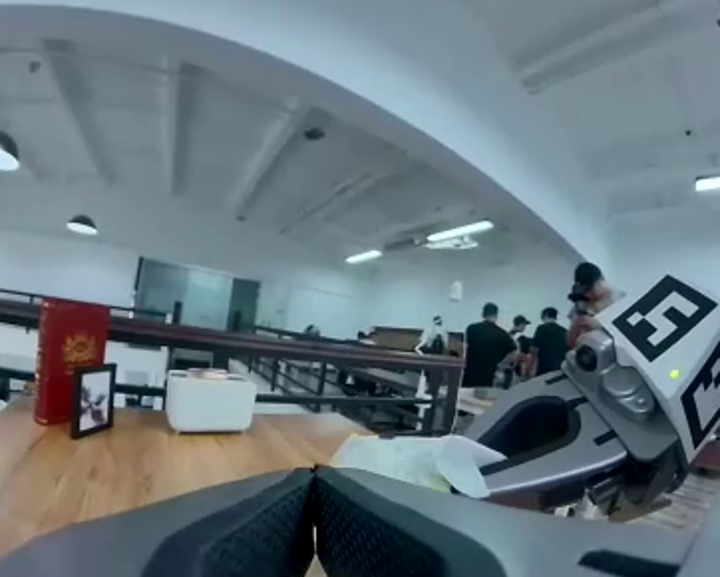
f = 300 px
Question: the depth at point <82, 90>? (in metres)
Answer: Roughly 2.525 m.

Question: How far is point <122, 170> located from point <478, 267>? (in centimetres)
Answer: I'd say 682.5 cm.

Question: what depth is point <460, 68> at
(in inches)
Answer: The depth is 78.0 in.

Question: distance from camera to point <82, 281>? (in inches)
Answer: Estimated at 167.4 in.

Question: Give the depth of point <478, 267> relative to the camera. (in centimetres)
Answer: It's 549.3 cm away.

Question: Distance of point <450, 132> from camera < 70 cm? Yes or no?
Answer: No

